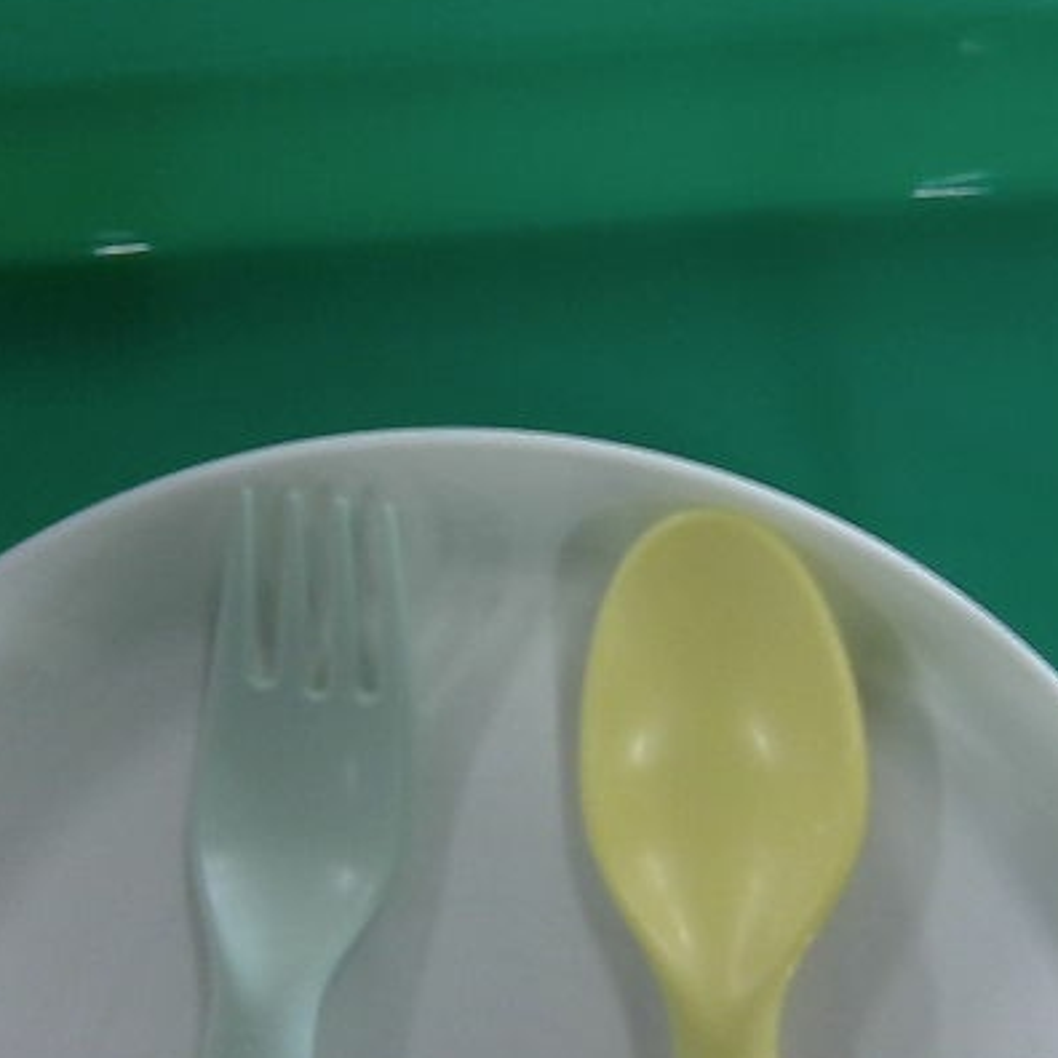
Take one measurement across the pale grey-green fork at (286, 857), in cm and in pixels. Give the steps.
Real span ≈ 2.4 cm
Endpoints: (192, 849), (394, 867)
Span in the image = √((394 − 192)² + (867 − 849)²) = 203 px
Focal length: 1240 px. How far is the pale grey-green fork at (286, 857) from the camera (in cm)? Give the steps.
Depth = focal length × real span / span in the image = 1240 × 2.4 / 203 = 14.7 cm
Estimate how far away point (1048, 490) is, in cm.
15.6
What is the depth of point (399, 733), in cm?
14.8
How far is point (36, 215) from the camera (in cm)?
14.7
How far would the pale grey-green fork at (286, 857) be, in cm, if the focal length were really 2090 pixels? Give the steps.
Depth = focal length × real span / span in the image = 2090 × 2.4 / 203 = 24.7 cm
